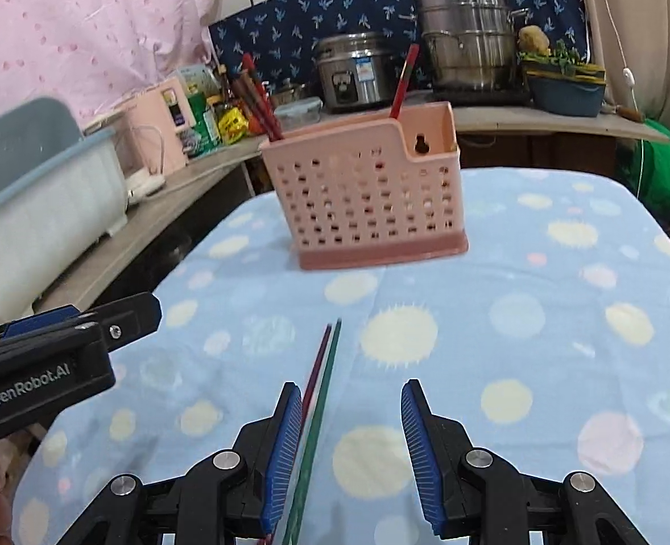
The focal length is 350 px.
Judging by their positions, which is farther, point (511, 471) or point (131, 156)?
point (131, 156)

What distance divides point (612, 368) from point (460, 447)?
0.20m

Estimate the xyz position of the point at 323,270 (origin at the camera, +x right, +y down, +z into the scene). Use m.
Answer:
(-0.012, -0.002, 0.384)

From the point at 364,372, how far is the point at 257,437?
0.581 ft

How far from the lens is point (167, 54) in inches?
39.74

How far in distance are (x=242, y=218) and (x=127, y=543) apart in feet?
1.89

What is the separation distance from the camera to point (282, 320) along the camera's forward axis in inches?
13.01

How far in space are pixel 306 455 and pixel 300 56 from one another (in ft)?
4.62

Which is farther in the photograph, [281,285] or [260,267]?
[260,267]

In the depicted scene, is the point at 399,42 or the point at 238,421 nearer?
the point at 238,421

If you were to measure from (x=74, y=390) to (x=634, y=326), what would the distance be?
34.5 cm

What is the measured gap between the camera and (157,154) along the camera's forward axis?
0.78 m

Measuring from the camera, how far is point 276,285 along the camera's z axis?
0.38 metres

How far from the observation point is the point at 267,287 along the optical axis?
386mm

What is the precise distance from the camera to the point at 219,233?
56.2 cm

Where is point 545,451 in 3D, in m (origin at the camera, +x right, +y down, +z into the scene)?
(0.125, 0.104, 0.162)

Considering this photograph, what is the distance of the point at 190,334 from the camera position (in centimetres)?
35.1

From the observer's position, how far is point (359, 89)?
38.20 inches

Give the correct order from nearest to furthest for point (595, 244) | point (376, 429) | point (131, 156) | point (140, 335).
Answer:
1. point (140, 335)
2. point (376, 429)
3. point (595, 244)
4. point (131, 156)

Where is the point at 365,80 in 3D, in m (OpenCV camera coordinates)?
(0.085, -0.585, 0.954)

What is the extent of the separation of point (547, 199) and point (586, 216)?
0.07 meters

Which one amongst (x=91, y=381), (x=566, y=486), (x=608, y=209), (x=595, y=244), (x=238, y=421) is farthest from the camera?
(x=608, y=209)

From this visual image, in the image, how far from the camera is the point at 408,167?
305mm
